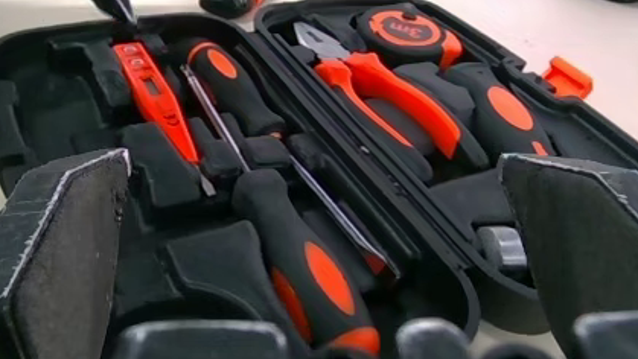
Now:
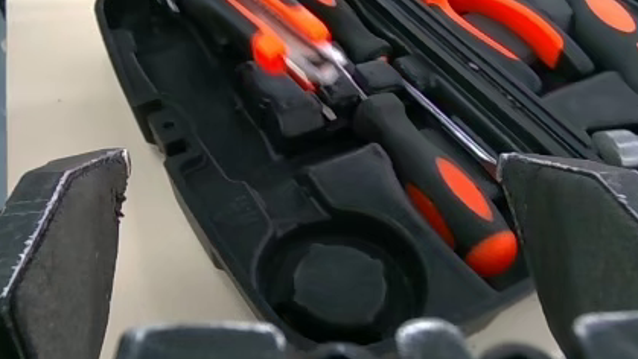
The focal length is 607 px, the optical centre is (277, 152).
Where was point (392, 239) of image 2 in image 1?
hidden
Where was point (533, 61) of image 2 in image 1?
[430, 150]
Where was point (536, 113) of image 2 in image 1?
[421, 202]
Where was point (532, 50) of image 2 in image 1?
[430, 140]
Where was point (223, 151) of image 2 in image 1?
hidden
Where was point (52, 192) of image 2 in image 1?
on the gripper
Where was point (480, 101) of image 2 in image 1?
[367, 186]
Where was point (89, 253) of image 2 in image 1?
on the gripper
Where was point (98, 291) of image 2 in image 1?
on the gripper
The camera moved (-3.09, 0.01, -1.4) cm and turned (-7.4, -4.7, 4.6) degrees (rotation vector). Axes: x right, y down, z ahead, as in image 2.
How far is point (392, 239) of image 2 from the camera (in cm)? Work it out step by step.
Match in image 1: hidden, so can't triangulate
Depth: about 22.1 cm
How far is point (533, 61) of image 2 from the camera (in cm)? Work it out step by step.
Match in image 1: (430, 150)
Lens distortion: small
Corrected for the turn = (430, 150) rotated by (7.4, 4.7, -4.6) degrees = (482, 55)
Parallax in x = 482 - 533 = -51 px
Pixels from centre = 482 - 277 = 205 px
Depth = (focal length * move right - pixels from centre * move ahead) / parallax = (607 * (-3.09) - 205 * (-1.4)) / (-51) = (-1875.63 - (-287)) / (-51) = -1588.63 / (-51) = 31.1 cm
